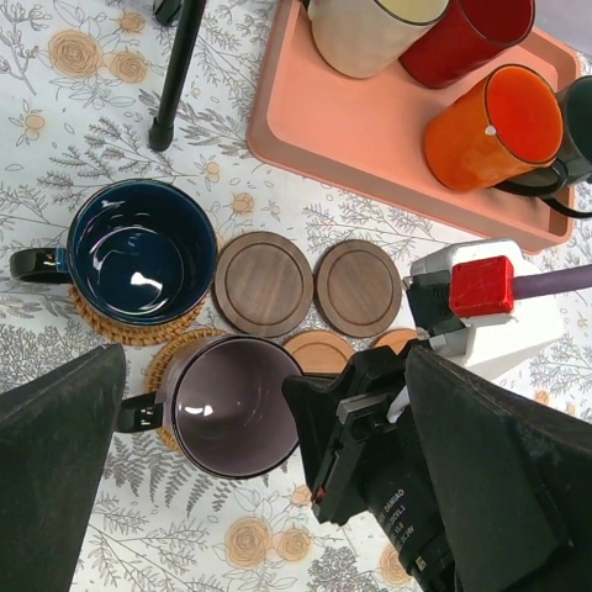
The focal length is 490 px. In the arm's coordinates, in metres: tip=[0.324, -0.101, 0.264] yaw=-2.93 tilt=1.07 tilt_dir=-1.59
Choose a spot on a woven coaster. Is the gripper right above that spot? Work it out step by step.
Woven coaster: pixel (130, 336)
Going straight down, the gripper lands at: (148, 367)
Gap right in the image ~ -0.015 m
Gap up in the image ~ 0.024 m
Image right, in the arm's axes = (cos(yaw), sin(yaw)) = (cos(-2.93), sin(-2.93)) = (-0.978, -0.210)
Image up, in the arm's axes = (-sin(yaw), cos(yaw)) = (0.210, -0.978)
Move = gap right * image right + gap up * image up = -0.015 * (-0.978, -0.210) + 0.024 * (0.210, -0.978) = (0.020, -0.020) m
Target = tip + move = (0.324, -0.101) + (0.020, -0.020) = (0.344, -0.121) m
Distance to move = sqrt(0.020**2 + (-0.020)**2) = 0.028 m
Lined up (within 0.02 m)? 0.028 >= 0.02, so no
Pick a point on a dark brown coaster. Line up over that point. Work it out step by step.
Dark brown coaster: pixel (358, 280)
Going straight down, the gripper lands at: (148, 367)
Gap right in the image ~ 0.181 m
Gap up in the image ~ 0.080 m
Image right, in the arm's axes = (cos(yaw), sin(yaw)) = (cos(-2.93), sin(-2.93)) = (-0.978, -0.210)
Image up, in the arm's axes = (-sin(yaw), cos(yaw)) = (0.210, -0.978)
Move = gap right * image right + gap up * image up = 0.181 * (-0.978, -0.210) + 0.080 * (0.210, -0.978) = (-0.160, -0.116) m
Target = tip + move = (0.324, -0.101) + (-0.160, -0.116) = (0.164, -0.217) m
Distance to move = sqrt((-0.160)**2 + (-0.116)**2) = 0.198 m
Lined up before moving (within 0.02 m)? 0.198 >= 0.02, so no
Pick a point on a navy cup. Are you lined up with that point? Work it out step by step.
Navy cup: pixel (138, 255)
Going straight down, the gripper lands at: (148, 367)
Gap right in the image ~ -0.014 m
Gap up in the image ~ 0.083 m
Image right, in the arm's axes = (cos(yaw), sin(yaw)) = (cos(-2.93), sin(-2.93)) = (-0.978, -0.210)
Image up, in the arm's axes = (-sin(yaw), cos(yaw)) = (0.210, -0.978)
Move = gap right * image right + gap up * image up = -0.014 * (-0.978, -0.210) + 0.083 * (0.210, -0.978) = (0.031, -0.078) m
Target = tip + move = (0.324, -0.101) + (0.031, -0.078) = (0.355, -0.179) m
Distance to move = sqrt(0.031**2 + (-0.078)**2) = 0.084 m
Lined up (within 0.02 m)? 0.084 >= 0.02, so no
